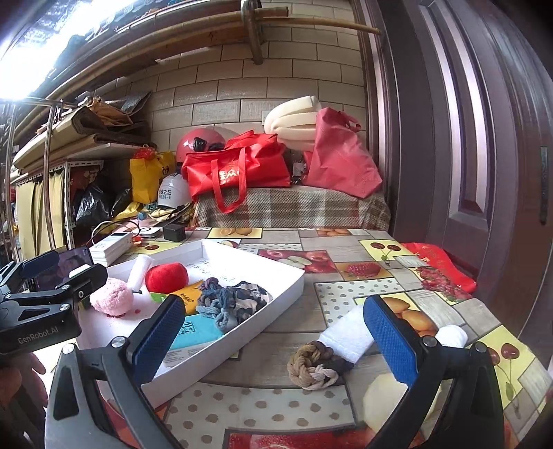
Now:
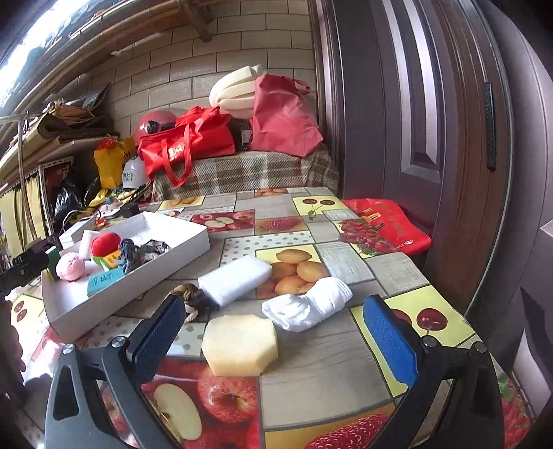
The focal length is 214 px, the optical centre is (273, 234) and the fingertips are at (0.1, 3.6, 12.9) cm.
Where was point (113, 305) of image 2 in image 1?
[205, 368]
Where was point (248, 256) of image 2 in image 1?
[354, 306]
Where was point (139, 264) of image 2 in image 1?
[234, 314]
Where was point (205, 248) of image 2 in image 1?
[299, 294]
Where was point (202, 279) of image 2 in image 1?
[326, 335]
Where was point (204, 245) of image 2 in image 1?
[299, 291]
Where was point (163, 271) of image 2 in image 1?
[264, 323]
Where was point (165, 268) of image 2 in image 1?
[267, 319]
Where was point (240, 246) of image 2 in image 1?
[335, 293]
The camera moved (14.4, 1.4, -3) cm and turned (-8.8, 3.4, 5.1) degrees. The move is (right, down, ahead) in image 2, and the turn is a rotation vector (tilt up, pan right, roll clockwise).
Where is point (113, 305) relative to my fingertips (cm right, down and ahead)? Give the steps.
In image 1: (205, 368)
Lens distortion: too large to triangulate
Estimated depth ≈ 20.9 cm
Right of the camera ≈ -20.8 cm
Down from the camera ≈ 9.2 cm
Offset = (right, down, depth) - fingertips = (-20.8, 9.2, 20.9) - (0.1, 3.6, 12.9) = (-20.9, 5.6, 8.0) cm
Between the fingers? no
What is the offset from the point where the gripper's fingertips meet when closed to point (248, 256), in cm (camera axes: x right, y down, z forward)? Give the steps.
In image 1: (354, 306)
Lens distortion: too large to triangulate
Estimated depth ≈ 30.5 cm
Right of the camera = (x - centre x) * depth / focal length = (248 - 273) * 30.5 / 214 = -3.6 cm
Down from the camera = (y - centre y) * depth / focal length = (256 - 234) * 30.5 / 214 = 3.1 cm
Offset = (right, down, depth) - fingertips = (-3.6, 3.1, 30.5) - (0.1, 3.6, 12.9) = (-3.7, -0.5, 17.6) cm
Between the fingers? no
